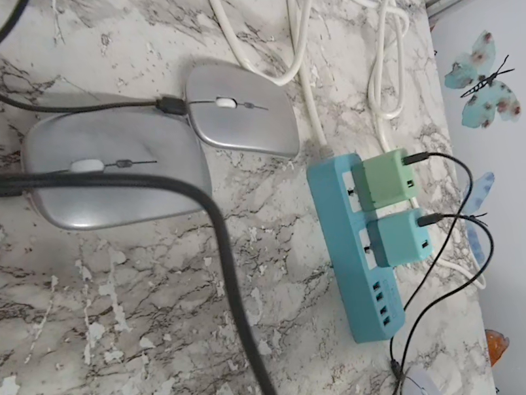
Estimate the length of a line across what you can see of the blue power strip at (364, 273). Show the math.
Real size ~ 15.7 cm
Edge pixels: (331, 158), (383, 340)
Size in pixels = sqrt((383 - 331)**2 + (340 - 158)**2) = 189 px
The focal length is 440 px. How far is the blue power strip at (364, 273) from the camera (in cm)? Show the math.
Depth = focal length * real size / size in pixels = 440 * 15.7 / 189 = 36.6 cm
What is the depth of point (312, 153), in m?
0.408
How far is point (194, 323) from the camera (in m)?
0.278
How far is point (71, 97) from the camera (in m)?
0.243
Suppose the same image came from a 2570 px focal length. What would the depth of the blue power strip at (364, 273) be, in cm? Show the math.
Depth = focal length * real size / size in pixels = 2570 * 15.7 / 189 = 213.5 cm
